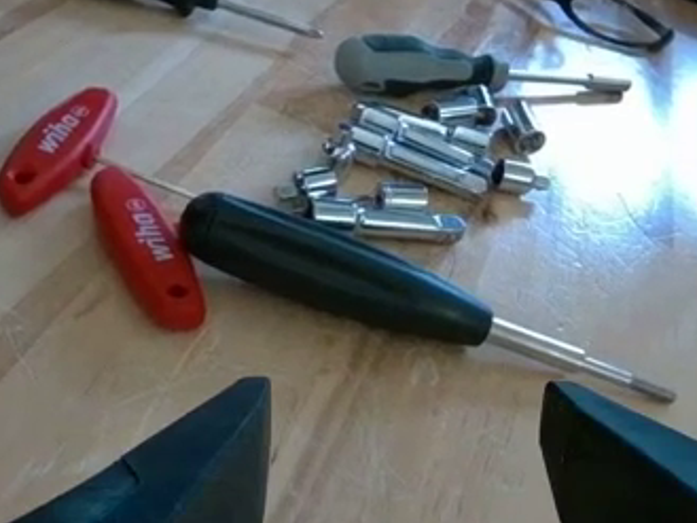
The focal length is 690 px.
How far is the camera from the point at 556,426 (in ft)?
0.324

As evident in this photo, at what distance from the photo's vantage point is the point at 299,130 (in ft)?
1.111

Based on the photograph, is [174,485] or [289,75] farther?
[289,75]

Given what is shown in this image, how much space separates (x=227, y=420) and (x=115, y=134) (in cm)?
24.6

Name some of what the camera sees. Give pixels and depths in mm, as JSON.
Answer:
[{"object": "black screwdriver", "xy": [344, 269], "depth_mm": 248}]

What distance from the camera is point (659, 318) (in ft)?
1.005

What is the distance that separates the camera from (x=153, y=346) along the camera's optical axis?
23.2 cm

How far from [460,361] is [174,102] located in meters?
0.183

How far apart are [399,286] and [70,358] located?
116 mm

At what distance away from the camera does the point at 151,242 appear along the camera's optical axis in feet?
0.796

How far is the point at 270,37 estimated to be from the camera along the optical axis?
39.4cm

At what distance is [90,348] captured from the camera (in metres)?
0.225

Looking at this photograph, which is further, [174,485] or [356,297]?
[356,297]

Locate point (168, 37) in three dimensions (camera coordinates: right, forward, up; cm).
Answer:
(-9.6, 36.8, 12.0)

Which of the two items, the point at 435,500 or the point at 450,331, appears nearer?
the point at 435,500

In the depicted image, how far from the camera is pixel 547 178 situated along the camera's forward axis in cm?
35.8

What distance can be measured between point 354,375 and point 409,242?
0.078 meters

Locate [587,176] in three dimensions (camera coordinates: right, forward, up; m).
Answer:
(0.128, 0.372, 0.045)
